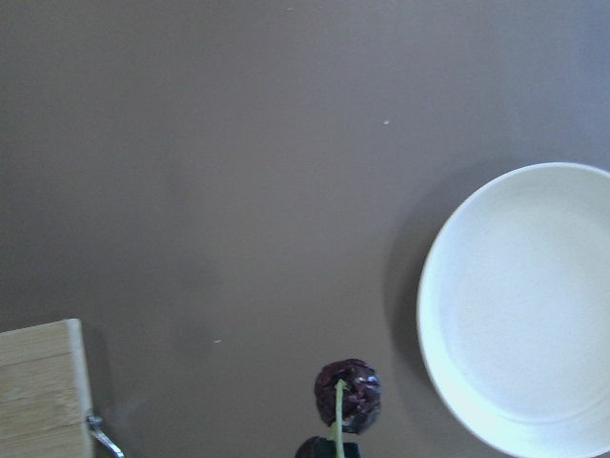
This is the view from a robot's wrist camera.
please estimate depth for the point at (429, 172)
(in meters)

0.324 meters

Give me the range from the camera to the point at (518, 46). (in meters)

0.337 meters

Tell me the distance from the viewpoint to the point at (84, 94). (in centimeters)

30.8 centimeters

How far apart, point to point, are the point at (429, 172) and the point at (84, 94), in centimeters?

25.0 centimeters

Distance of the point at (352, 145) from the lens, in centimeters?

32.1 centimeters

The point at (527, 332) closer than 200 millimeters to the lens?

no

